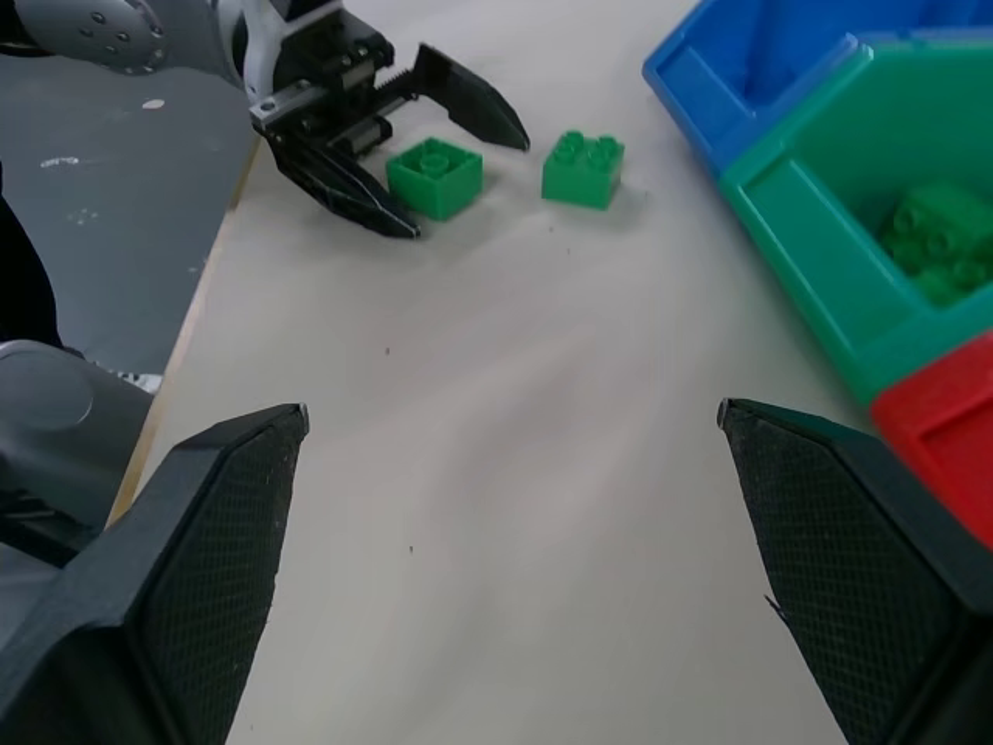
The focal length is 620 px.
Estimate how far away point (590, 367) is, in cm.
22.3
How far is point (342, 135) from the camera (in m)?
0.29
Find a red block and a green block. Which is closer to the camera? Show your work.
Red block: at (933, 418), depth ≈ 16.2 cm
Green block: at (436, 177), depth ≈ 27.5 cm
Compare the depths: 16.2 < 27.5
Closer to the camera: red block
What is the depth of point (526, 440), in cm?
20.1
